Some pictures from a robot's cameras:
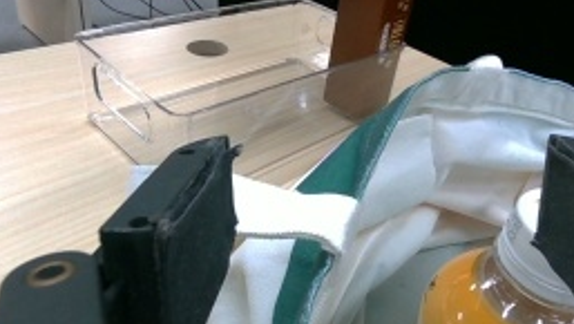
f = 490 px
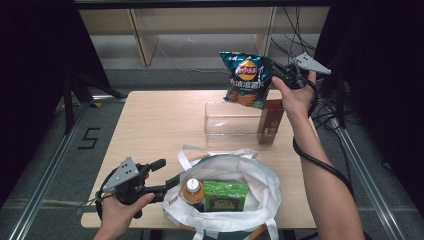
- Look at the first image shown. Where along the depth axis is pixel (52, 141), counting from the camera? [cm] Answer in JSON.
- {"estimate_cm": 40.9}
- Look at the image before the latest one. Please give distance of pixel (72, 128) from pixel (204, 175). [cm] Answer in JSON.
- {"estimate_cm": 37.8}
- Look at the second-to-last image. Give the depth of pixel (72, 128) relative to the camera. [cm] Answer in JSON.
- {"estimate_cm": 42.7}
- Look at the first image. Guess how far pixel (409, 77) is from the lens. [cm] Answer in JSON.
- {"estimate_cm": 58.0}
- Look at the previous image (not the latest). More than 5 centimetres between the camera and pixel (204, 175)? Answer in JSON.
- {"estimate": true}
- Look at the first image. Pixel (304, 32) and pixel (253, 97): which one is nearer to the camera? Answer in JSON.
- {"estimate": "pixel (253, 97)"}
